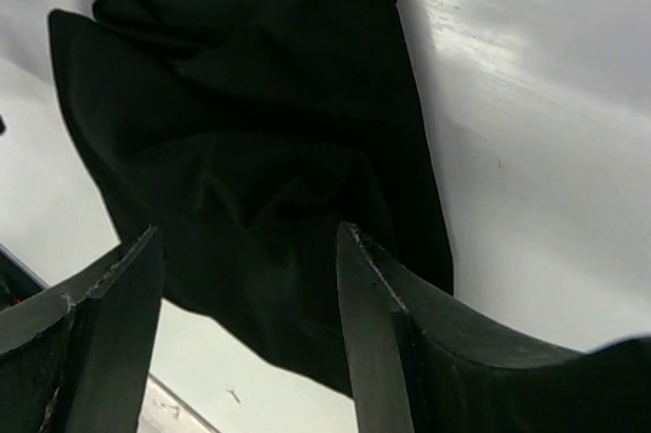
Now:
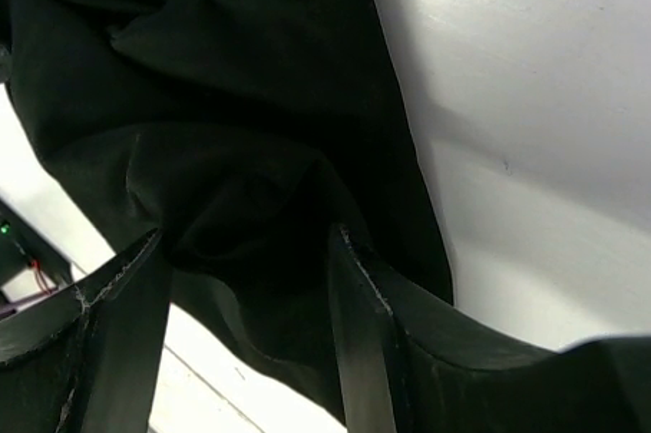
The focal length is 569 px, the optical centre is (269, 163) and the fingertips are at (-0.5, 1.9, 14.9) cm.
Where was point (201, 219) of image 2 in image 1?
[266, 201]
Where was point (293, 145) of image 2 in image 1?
[336, 147]
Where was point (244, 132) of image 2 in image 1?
[294, 138]
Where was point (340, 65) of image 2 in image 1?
[376, 85]
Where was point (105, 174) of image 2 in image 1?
[179, 172]
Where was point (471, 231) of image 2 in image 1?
[470, 221]
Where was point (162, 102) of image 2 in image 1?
[222, 116]
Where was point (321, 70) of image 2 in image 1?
[361, 89]
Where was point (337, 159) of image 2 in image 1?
[368, 160]
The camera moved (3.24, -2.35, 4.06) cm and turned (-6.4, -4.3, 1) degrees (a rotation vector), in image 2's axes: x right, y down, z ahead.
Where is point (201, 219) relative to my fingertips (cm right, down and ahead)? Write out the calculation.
Same point in image 1: (266, 201)
Lens distortion: small
Without the rotation = (266, 201) rotated by (6.4, 4.3, -1) degrees = (309, 137)
Shift in x = 309 - 201 = 108 px
Pixels from centre = 309 - 269 = 40 px
Depth = (focal length * move right - pixels from centre * move ahead) / shift = (569 * 3.24 - 40 * 4.06) / 108 = (1843.56 - 162.4) / 108 = 1681.16 / 108 = 15.6 cm
Right of the camera = (x - centre x) * depth / focal length = (201 - 269) * 15.6 / 569 = -1.9 cm
Down from the camera = (y - centre y) * depth / focal length = (219 - 163) * 15.6 / 569 = 1.5 cm
Offset = (right, down, depth) - fingertips = (-1.9, 1.5, 15.6) - (-0.5, 1.9, 14.9) = (-1.4, -0.4, 0.7) cm
Is that point where the fingertips would close? maybe
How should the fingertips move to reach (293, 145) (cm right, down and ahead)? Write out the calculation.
Same point in image 1: (336, 147)
Lens distortion: small
Without the rotation = (336, 147) rotated by (6.4, 4.3, -1) degrees = (380, 81)
Shift in x = 380 - 293 = 87 px
Pixels from centre = 380 - 269 = 111 px
Depth = (focal length * move right - pixels from centre * move ahead) / shift = (569 * 3.24 - 111 * 4.06) / 87 = (1843.56 - 450.66) / 87 = 1392.9 / 87 = 16.0 cm
Right of the camera = (x - centre x) * depth / focal length = (293 - 269) * 16.0 / 569 = 0.7 cm
Down from the camera = (y - centre y) * depth / focal length = (145 - 163) * 16.0 / 569 = -0.5 cm
Offset = (right, down, depth) - fingertips = (0.7, -0.5, 16.0) - (-0.5, 1.9, 14.9) = (1.2, -2.4, 1.1) cm
Is that point where the fingertips would close? no
